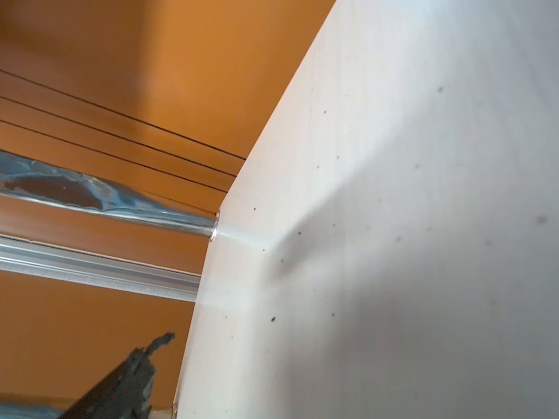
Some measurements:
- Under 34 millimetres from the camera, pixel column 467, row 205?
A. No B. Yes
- A
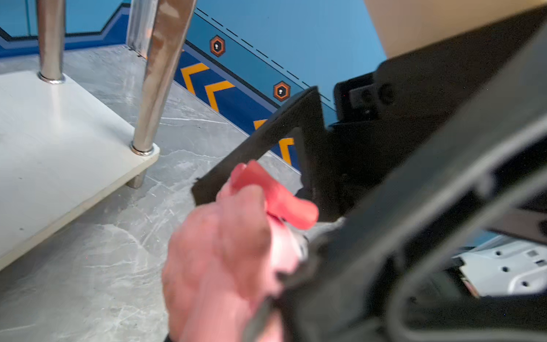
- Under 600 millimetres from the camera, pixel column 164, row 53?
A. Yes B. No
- A
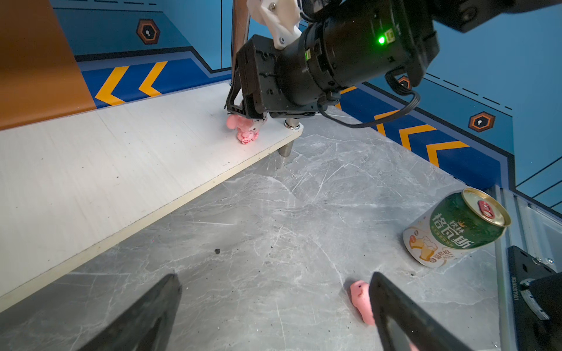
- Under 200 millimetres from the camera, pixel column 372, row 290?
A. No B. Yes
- B
